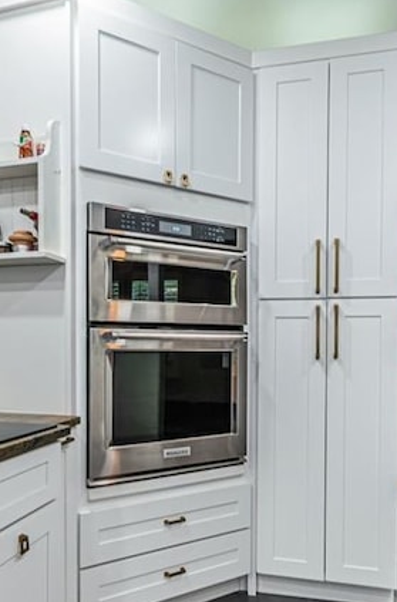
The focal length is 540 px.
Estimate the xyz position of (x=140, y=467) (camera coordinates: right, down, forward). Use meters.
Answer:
(-0.23, 0.67, 2.05)

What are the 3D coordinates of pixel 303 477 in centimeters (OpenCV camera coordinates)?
(48, 82, 238)

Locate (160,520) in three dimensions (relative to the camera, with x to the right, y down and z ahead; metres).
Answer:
(-0.16, 0.91, 2.10)

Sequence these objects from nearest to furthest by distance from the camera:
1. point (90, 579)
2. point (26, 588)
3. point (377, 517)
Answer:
point (26, 588) → point (90, 579) → point (377, 517)

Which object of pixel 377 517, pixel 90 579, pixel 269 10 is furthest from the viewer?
pixel 269 10

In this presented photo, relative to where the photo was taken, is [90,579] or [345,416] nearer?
[90,579]

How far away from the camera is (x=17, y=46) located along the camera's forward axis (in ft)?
7.23

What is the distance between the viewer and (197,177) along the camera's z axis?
93.7 inches

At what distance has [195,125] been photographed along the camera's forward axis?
2414 mm

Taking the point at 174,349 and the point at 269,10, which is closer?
the point at 174,349

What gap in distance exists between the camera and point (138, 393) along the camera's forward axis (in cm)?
211

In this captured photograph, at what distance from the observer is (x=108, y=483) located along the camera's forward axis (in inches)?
78.1

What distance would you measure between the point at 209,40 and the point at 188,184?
0.65 metres

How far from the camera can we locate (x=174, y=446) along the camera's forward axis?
2.15m

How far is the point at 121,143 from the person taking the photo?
2.20 meters

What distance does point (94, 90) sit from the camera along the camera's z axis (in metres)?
2.16

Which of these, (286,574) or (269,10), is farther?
(269,10)

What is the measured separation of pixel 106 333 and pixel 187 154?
0.86m

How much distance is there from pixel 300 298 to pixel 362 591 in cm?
136

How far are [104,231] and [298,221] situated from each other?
927 mm

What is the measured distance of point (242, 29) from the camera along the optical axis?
3.06m

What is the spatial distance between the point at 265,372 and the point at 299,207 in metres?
0.76

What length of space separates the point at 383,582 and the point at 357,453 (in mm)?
576
